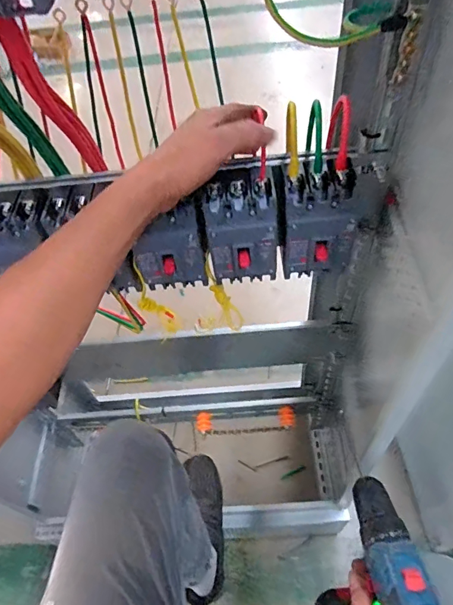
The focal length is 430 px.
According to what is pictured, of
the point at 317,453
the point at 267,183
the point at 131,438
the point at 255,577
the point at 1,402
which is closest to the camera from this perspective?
the point at 1,402

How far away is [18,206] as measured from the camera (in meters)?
0.46

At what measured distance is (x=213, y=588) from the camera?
2.744 feet

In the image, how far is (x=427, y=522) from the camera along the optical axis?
105.3cm

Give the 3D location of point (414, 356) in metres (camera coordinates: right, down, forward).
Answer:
(0.415, 0.118, 0.947)

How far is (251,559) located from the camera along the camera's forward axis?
41.66 inches

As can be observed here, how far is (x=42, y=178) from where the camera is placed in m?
0.48

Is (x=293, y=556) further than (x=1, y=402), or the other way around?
(x=293, y=556)

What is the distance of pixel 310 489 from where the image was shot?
1.15m

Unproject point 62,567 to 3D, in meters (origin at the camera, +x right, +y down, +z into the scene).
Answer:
(-0.183, 0.295, 0.478)

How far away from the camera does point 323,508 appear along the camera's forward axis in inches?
37.59

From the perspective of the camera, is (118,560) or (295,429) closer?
(118,560)

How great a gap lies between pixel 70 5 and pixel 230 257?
30.1 centimetres

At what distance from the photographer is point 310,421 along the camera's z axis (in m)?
1.18

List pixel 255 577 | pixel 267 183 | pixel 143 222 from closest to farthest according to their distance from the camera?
pixel 143 222
pixel 267 183
pixel 255 577

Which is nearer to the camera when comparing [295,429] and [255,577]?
[255,577]

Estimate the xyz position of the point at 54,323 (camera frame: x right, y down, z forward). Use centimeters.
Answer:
(-13.1, 1.6, 32.8)

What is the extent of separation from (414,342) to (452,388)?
127 mm

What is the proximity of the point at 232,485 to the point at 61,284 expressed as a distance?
101.8 cm

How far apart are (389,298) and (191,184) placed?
72.1cm

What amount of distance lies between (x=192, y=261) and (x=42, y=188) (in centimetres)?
18.7

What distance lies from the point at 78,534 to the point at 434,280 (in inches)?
30.44

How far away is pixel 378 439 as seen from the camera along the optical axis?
3.555 ft
